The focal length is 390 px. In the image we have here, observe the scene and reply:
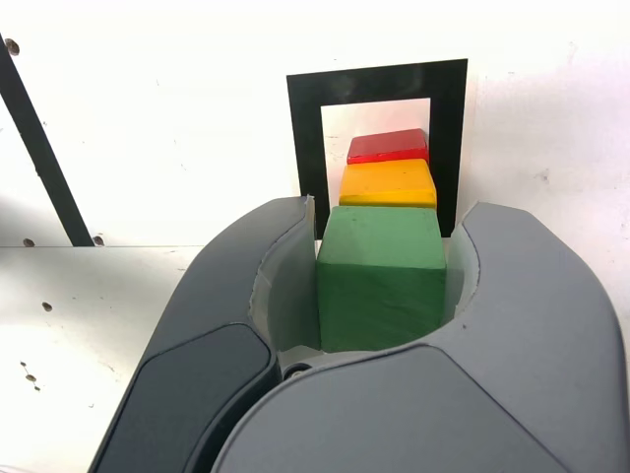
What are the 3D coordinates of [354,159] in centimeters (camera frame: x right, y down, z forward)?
(2.2, -3.9, 19.4)

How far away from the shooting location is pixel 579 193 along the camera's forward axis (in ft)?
0.731

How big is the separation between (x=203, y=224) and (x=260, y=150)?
7.2cm

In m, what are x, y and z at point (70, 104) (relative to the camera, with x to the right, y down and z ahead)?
(-0.155, -0.085, 0.245)

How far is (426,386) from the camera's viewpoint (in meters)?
0.056

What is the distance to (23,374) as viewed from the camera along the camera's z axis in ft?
1.307

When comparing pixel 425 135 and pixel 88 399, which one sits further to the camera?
pixel 88 399

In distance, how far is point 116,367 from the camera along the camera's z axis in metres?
0.368

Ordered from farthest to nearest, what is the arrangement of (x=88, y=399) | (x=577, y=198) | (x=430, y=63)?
1. (x=88, y=399)
2. (x=577, y=198)
3. (x=430, y=63)

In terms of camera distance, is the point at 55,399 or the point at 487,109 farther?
the point at 55,399

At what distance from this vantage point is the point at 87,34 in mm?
222

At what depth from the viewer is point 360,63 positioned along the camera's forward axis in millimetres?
207

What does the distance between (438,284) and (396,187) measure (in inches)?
2.26

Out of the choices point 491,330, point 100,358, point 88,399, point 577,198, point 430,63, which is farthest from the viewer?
point 88,399

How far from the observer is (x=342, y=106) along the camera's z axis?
220mm

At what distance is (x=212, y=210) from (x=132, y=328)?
0.152 metres

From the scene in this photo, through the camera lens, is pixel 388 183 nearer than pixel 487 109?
Yes

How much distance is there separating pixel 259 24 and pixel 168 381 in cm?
19.7

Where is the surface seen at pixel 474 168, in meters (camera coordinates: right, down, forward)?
(0.096, -0.041, 0.225)

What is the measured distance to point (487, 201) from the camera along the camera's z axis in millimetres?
233

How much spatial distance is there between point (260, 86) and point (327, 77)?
1.54 inches

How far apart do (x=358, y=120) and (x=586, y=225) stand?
5.99 inches

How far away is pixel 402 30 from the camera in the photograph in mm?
197
